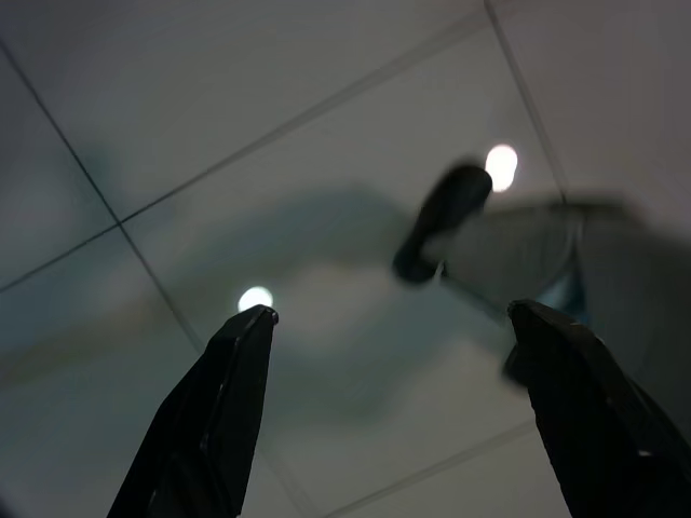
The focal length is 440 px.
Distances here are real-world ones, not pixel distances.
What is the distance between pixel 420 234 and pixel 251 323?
510 millimetres

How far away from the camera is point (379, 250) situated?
590 millimetres

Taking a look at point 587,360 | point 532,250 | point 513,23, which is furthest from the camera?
point 513,23

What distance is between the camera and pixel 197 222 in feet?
1.946

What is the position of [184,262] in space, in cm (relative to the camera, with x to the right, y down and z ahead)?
(-22.8, 0.9, 60.4)

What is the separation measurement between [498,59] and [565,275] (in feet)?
1.338

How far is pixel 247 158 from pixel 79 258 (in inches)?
10.55

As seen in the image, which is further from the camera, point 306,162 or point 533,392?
point 306,162

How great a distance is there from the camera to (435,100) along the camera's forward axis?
0.556m

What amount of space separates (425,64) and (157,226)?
408mm

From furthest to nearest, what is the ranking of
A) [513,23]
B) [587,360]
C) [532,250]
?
[513,23] > [532,250] > [587,360]

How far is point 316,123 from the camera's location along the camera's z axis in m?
0.569

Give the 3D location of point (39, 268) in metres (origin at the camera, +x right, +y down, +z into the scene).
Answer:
(-0.422, 0.016, 0.595)

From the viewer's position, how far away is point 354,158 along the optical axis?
573 mm

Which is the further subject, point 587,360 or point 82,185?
point 82,185

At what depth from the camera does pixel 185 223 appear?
59.3cm

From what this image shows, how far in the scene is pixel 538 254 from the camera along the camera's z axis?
0.857 feet

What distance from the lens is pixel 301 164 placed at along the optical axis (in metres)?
0.579

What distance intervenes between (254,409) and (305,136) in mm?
518

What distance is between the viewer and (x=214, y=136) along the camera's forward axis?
0.572 m

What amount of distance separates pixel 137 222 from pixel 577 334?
1.982 ft

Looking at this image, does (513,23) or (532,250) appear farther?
(513,23)

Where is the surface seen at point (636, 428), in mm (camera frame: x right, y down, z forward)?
(44, 26, 67)
